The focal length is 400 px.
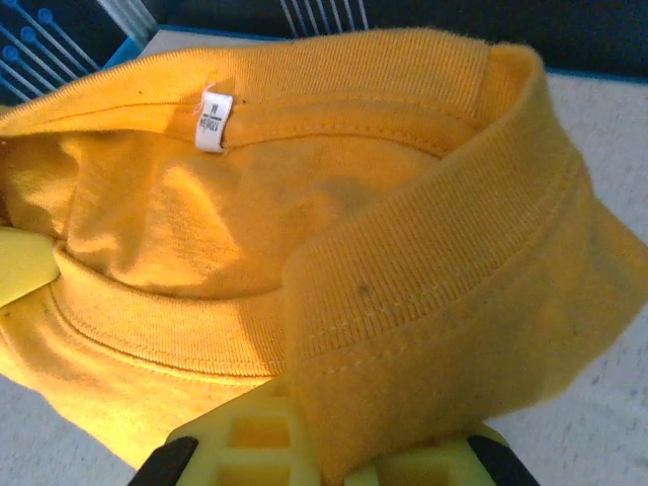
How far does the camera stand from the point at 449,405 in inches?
2.64

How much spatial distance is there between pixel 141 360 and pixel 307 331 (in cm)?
8.0

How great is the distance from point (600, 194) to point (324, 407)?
322 mm

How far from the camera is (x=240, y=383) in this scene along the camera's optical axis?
0.383 ft

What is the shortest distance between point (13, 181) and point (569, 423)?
0.32 metres

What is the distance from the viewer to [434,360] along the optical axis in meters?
0.07

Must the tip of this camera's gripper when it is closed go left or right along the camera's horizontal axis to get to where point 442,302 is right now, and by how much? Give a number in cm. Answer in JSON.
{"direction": "right", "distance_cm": 1.8}

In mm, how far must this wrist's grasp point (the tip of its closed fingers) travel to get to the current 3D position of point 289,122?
85

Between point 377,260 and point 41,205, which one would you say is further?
point 41,205

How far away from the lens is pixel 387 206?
2.94 inches

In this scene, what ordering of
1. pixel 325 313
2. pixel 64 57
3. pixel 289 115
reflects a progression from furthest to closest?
1. pixel 64 57
2. pixel 289 115
3. pixel 325 313

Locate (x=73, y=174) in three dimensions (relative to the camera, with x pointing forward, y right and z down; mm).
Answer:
(148, -95, -27)

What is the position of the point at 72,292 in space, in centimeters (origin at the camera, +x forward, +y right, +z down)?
(13.8, -8.9, 1.6)

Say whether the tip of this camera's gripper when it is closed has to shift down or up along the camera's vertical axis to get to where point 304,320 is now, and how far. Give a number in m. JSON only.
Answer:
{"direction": "up", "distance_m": 0.021}

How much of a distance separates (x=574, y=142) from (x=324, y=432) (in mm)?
351

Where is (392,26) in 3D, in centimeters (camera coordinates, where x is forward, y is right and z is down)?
(42.9, 7.3, -24.0)

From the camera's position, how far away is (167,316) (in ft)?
0.41

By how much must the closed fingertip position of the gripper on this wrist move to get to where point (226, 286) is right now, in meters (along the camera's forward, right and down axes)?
(0.034, -0.033, -0.022)

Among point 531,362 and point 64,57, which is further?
point 64,57

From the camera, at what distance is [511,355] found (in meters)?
0.07

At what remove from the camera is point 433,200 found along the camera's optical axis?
0.245ft

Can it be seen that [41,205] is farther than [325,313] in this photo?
Yes

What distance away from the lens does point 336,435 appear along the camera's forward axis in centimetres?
6.2

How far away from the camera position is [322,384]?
0.212ft

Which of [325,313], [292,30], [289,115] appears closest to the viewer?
[325,313]

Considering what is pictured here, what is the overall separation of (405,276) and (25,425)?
0.46m
